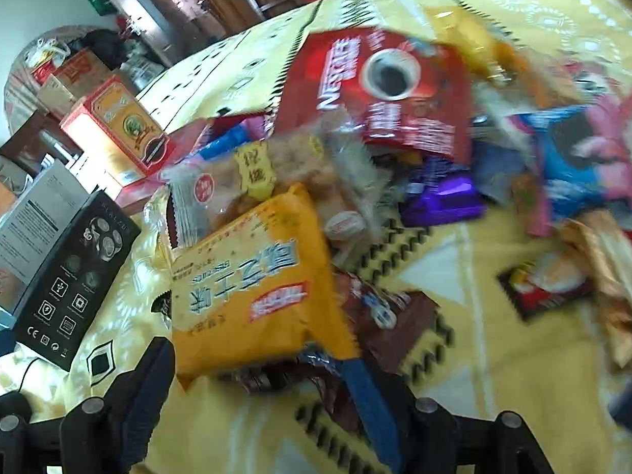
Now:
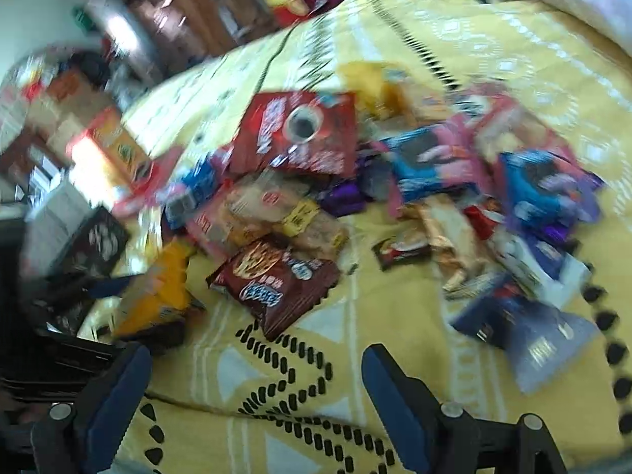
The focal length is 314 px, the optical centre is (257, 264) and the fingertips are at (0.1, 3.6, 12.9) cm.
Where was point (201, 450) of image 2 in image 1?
out of view
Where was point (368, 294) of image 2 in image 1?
[505, 362]
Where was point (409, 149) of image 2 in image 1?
[559, 135]
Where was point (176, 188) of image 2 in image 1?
[193, 161]
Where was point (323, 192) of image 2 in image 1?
[416, 183]
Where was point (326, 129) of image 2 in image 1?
[426, 86]
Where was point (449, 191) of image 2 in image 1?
[607, 206]
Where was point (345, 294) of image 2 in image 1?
[468, 359]
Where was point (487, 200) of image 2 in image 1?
out of view
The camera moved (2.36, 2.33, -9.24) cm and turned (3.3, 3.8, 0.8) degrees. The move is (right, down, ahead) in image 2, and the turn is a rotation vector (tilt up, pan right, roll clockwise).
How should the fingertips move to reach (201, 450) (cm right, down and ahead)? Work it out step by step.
Same point in image 1: out of view, so can't triangulate
Depth by eye ≈ 17.2 cm
Right of the camera ≈ -3.5 cm
Down from the camera ≈ 11.9 cm
Offset = (right, down, depth) - fingertips = (-3.5, 11.9, 17.2) - (0.1, 3.6, 12.9) = (-3.6, 8.3, 4.3) cm
Between the fingers? no
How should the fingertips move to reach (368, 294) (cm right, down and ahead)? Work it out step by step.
Same point in image 1: (505, 362)
Lens distortion: too large to triangulate
Depth by eye ≈ 18.8 cm
Right of the camera ≈ 7.0 cm
Down from the camera ≈ 1.9 cm
Offset = (right, down, depth) - fingertips = (7.0, 1.9, 18.8) - (0.1, 3.6, 12.9) = (6.9, -1.7, 5.9) cm
Between the fingers? no
